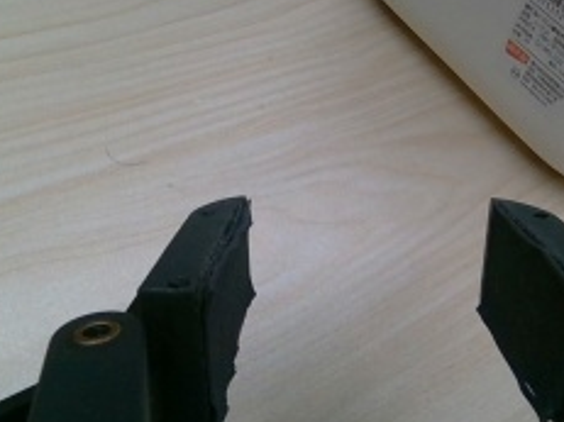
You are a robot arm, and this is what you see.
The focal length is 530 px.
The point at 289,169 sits 18 cm from the camera.
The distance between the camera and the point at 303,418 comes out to 13 cm.
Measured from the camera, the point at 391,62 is 21 cm away.
